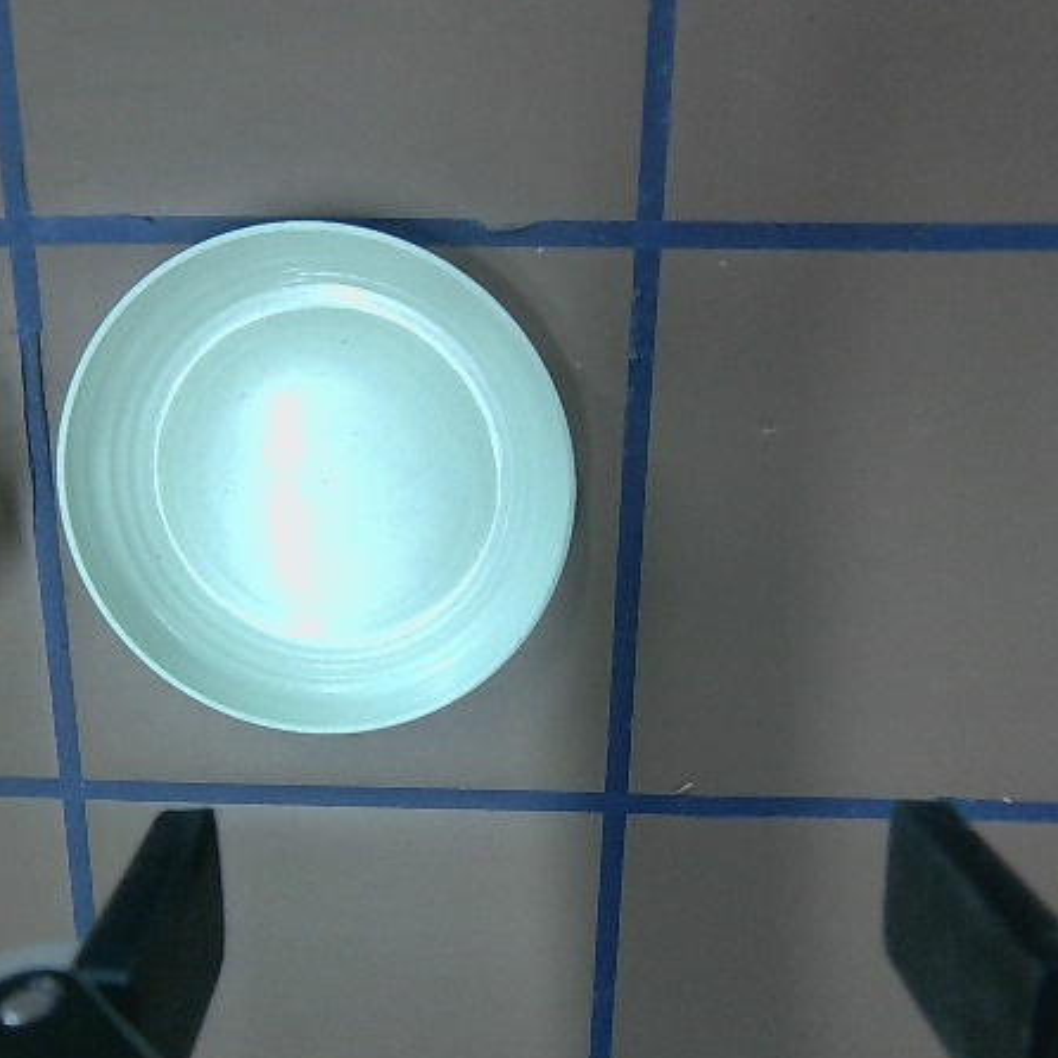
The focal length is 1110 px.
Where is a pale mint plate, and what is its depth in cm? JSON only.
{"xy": [319, 456], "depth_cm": 43.5}
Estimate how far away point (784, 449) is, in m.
0.433
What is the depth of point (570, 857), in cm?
48.8
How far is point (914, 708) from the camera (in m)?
0.461
